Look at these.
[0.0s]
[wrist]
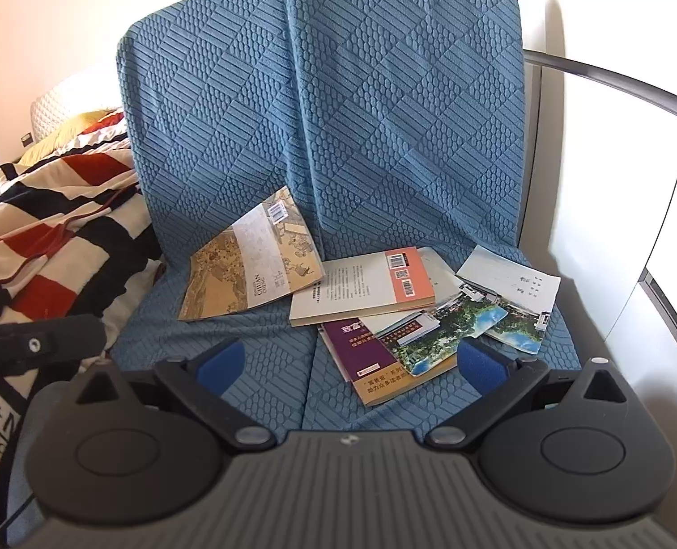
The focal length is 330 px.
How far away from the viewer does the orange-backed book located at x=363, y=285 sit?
~488 mm.
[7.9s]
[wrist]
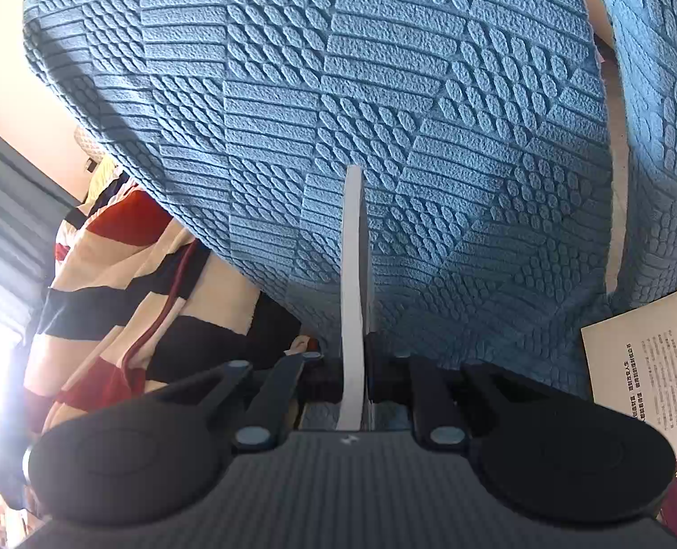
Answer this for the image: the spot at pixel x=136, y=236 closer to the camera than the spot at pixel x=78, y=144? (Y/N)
Y.
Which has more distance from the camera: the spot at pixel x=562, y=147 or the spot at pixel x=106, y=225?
The spot at pixel x=106, y=225.
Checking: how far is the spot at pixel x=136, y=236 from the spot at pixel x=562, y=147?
~500 mm.
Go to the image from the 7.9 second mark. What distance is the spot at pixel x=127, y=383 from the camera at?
~314 mm.
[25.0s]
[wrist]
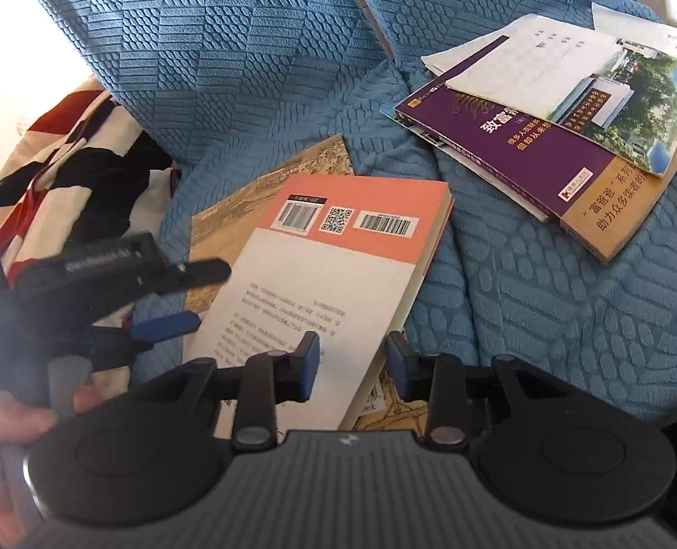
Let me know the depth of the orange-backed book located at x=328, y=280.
~193 mm.
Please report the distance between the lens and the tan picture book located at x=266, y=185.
~300 mm.
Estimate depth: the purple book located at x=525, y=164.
~169 mm.
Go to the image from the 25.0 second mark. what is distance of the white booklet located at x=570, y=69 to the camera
~178 mm.
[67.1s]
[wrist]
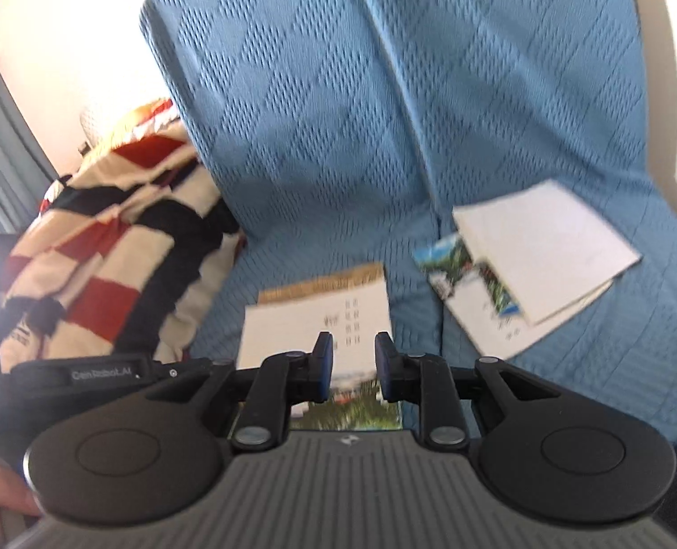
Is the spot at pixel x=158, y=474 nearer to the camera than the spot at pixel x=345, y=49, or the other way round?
The spot at pixel x=158, y=474.
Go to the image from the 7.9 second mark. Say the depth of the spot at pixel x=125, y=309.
~369 mm.
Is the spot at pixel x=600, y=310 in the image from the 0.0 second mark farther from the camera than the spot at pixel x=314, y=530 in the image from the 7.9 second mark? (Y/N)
Y.
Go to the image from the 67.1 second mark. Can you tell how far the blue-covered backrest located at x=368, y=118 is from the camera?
~419 mm.
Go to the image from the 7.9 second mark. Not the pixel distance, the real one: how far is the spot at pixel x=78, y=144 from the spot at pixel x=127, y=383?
~2336 mm.
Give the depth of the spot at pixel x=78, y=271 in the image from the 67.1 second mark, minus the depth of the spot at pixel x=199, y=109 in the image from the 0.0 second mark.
-71 mm.
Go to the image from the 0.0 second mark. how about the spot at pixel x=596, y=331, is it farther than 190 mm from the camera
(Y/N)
Y.
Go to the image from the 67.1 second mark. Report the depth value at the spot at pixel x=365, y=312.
~346 mm.
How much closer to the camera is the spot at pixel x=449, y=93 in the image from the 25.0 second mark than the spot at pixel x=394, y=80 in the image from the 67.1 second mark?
137 mm.
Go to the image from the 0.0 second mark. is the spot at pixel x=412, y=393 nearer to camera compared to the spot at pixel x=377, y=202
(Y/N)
Y.
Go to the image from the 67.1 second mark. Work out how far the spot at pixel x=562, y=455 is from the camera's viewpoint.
~44 mm.
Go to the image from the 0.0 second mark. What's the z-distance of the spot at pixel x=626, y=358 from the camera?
~343 mm.
